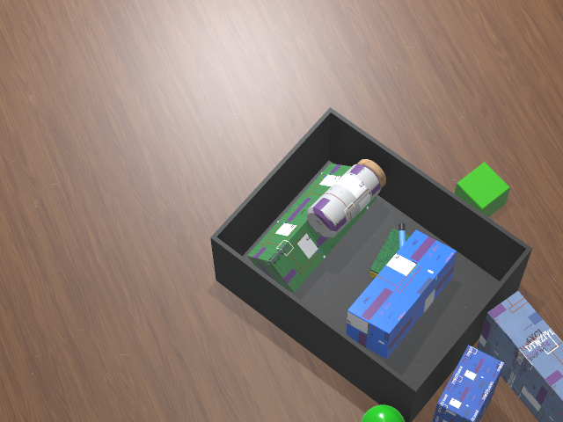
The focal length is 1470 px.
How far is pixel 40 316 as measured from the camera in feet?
7.919

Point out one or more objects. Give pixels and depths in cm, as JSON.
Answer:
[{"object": "box", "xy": [400, 294], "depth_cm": 228.0}]

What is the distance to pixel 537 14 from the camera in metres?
2.660

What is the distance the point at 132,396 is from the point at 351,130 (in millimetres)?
555

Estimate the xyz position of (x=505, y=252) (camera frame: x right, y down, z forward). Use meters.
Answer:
(0.356, 0.066, 2.333)

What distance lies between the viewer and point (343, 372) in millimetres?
2343

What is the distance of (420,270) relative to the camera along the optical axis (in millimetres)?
2311

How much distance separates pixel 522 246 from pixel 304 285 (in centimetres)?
37.6

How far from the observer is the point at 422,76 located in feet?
8.550

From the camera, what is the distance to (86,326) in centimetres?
240.5

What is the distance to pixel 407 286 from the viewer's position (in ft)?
7.513

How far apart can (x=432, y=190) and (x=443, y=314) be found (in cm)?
21.3

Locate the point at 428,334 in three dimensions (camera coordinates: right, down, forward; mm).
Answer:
(240, 201, 2390)

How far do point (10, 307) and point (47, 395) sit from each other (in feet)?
0.552

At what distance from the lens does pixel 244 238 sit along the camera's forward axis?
240.9cm

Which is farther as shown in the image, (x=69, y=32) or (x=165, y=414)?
(x=69, y=32)

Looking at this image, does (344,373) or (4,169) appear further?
(4,169)

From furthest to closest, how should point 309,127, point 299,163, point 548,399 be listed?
point 309,127 → point 299,163 → point 548,399
